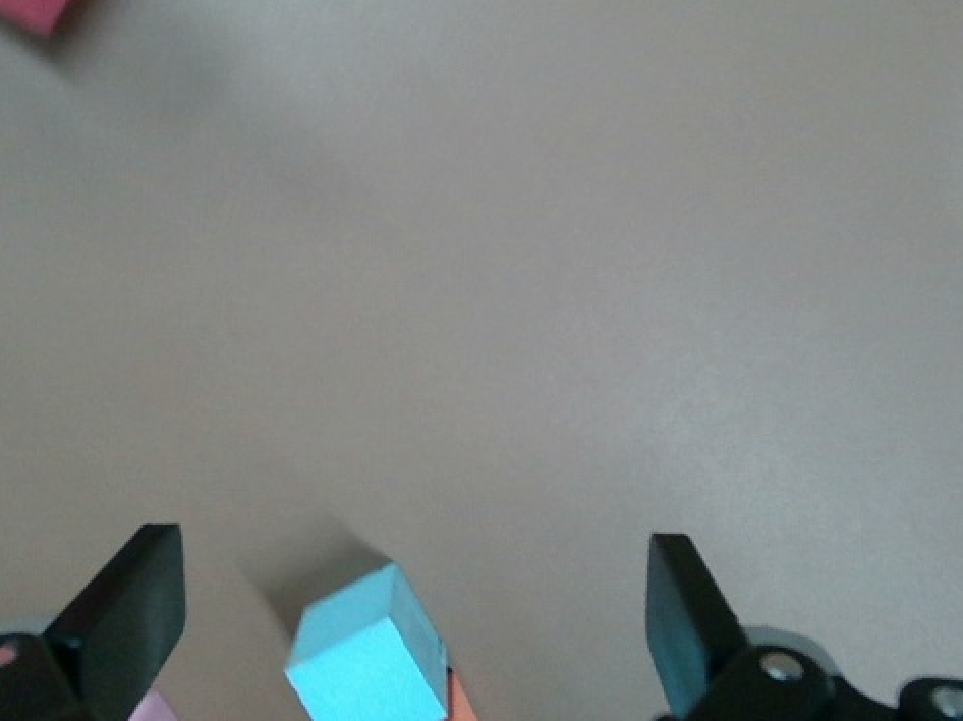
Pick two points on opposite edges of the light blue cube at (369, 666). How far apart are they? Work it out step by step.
Real span: about 7.7 cm
Edges: (302, 703), (434, 631)
Span in the image = sqrt((434 - 302)^2 + (703 - 631)^2) = 150 px
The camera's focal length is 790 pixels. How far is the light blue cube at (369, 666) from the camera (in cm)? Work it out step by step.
Distance from the camera = focal length * real span / span in the image = 790 * 7.7 / 150 = 40.6 cm
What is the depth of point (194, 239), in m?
0.424
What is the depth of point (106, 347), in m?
0.427
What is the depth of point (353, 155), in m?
0.422
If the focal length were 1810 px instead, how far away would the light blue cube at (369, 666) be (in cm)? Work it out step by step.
Distance from the camera = focal length * real span / span in the image = 1810 * 7.7 / 150 = 92.9 cm
